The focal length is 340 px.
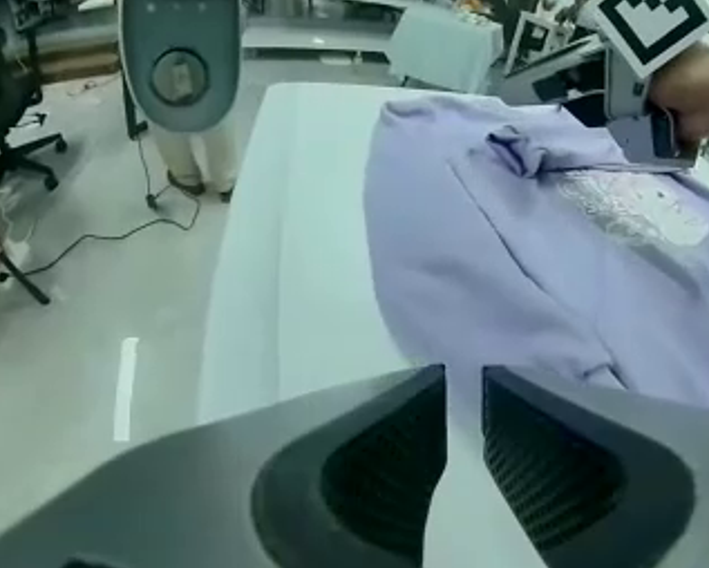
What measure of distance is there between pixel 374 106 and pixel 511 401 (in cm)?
41.0

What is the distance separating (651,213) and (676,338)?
176mm

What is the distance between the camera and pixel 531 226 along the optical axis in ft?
0.834

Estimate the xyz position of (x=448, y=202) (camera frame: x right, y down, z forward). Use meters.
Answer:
(0.079, -0.069, 0.275)

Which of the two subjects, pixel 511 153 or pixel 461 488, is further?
pixel 511 153

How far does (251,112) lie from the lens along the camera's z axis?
2014 millimetres

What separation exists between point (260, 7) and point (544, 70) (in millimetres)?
4376

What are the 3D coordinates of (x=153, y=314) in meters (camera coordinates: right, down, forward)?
(-0.662, 0.117, 1.124)

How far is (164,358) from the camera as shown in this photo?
103.8cm

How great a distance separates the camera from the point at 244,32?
104.73 inches

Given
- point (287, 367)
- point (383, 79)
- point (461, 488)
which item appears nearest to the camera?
point (461, 488)

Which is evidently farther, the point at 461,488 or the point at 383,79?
the point at 383,79

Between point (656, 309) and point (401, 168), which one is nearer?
point (656, 309)

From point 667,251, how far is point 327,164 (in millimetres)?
350

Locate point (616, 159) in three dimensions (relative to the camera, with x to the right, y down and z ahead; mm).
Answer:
(334, -152, 328)

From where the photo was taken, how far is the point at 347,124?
14.32 inches

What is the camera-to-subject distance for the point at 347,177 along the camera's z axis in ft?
0.980

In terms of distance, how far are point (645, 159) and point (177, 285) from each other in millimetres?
1324

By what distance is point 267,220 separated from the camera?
0.262 m

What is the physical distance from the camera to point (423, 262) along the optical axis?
23.5 cm

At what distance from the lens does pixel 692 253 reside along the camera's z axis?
23.9 centimetres

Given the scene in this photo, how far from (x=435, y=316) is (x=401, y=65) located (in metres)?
2.417

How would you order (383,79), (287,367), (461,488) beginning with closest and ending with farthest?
(461,488)
(287,367)
(383,79)
